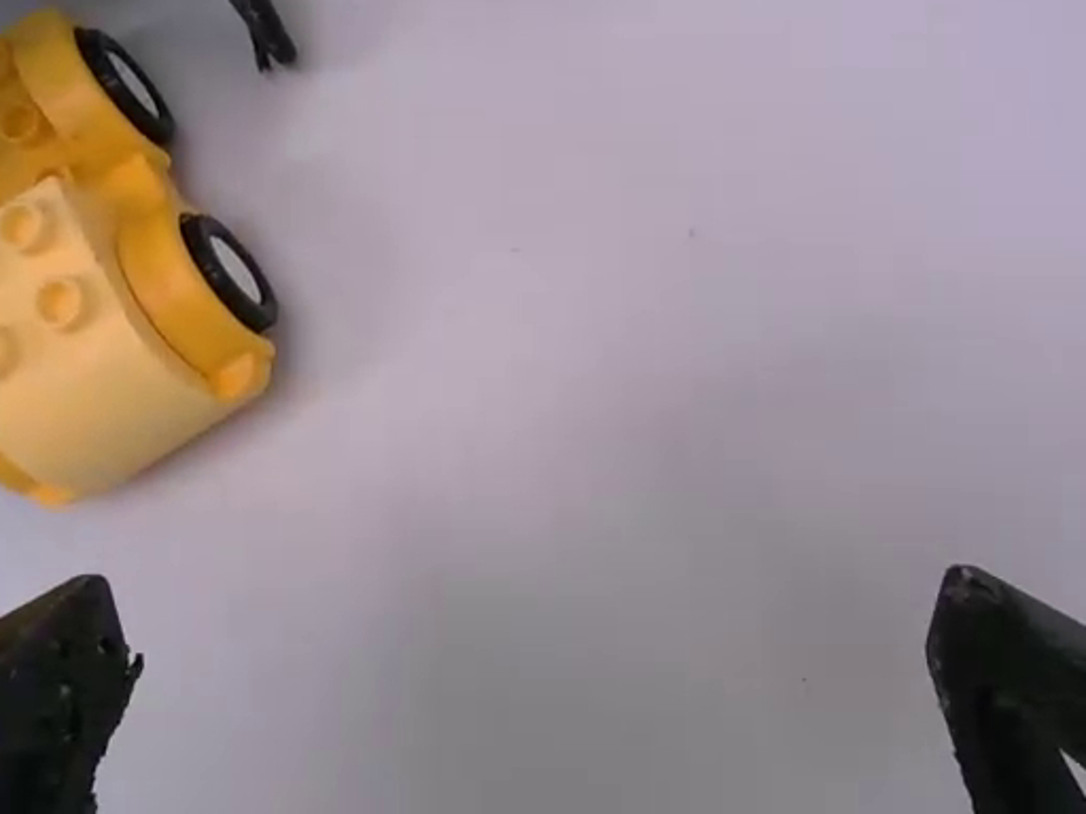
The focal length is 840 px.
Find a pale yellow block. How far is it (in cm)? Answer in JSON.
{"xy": [79, 391], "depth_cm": 14.3}
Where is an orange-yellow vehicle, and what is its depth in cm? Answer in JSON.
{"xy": [98, 321], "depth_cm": 14.2}
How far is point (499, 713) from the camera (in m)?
0.16
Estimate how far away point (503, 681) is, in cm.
16.3
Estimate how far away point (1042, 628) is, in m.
0.07
